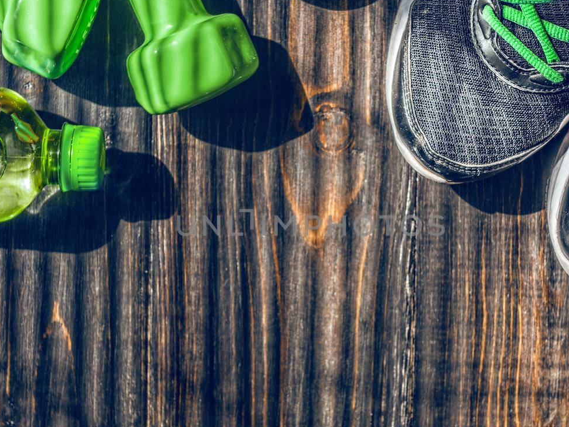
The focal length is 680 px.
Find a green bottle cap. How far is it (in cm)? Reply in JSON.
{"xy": [81, 158], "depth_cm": 30.1}
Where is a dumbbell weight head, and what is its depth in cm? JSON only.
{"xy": [50, 10], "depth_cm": 30.0}
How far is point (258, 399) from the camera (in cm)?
34.1
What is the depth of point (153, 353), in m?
0.341
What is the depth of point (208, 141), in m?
0.336
